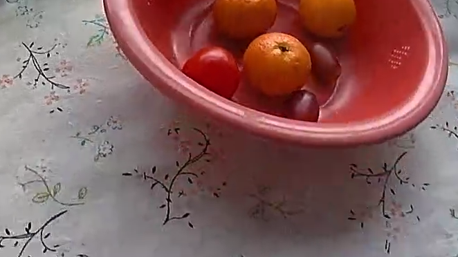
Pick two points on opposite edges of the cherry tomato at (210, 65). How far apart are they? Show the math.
Real size ≈ 2.9 cm
Edges: (192, 55), (239, 82)
Size in pixels = sqrt((239 - 192)^2 + (82 - 55)^2) = 54 px
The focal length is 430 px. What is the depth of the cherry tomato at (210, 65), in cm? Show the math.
Depth = focal length * real size / size in pixels = 430 * 2.9 / 54 = 23.1 cm
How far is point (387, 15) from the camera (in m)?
0.26
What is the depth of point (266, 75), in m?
0.23
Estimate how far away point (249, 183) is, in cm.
22.5
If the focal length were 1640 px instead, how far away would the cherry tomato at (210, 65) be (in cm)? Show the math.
Depth = focal length * real size / size in pixels = 1640 * 2.9 / 54 = 88.1 cm
